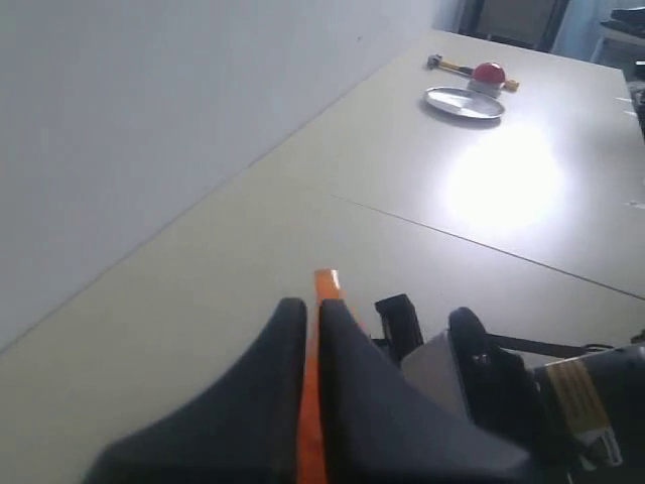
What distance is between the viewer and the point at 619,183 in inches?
36.25

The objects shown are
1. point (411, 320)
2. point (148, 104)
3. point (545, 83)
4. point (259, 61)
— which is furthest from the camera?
point (545, 83)

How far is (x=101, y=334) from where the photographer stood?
51.4 centimetres

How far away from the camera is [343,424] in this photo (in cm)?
6.3

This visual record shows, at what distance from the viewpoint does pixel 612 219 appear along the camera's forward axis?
81.2 cm

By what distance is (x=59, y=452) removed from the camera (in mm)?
412

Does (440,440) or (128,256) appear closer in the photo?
(440,440)

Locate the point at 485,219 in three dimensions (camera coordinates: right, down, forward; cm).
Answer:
(25.6, -0.1, 77.4)

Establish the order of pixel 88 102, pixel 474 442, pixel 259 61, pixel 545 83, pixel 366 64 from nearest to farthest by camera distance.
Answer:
pixel 474 442 < pixel 88 102 < pixel 259 61 < pixel 366 64 < pixel 545 83

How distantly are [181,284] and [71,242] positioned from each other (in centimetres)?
12.9

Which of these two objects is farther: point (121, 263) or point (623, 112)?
point (623, 112)

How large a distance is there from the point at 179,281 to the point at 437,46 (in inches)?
50.68

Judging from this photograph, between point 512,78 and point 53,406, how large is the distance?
1339 mm

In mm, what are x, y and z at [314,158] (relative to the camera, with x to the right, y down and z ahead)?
(-10, -109, 884)

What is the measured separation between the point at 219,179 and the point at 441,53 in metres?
1.030

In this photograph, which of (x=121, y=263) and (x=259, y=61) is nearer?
(x=121, y=263)

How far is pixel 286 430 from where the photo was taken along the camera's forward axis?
61mm

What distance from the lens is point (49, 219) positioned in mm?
476

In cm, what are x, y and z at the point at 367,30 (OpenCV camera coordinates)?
(10.8, -43.6, 115.1)

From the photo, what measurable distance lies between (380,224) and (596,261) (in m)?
0.307

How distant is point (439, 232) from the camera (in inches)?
28.72

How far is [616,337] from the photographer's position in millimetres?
590
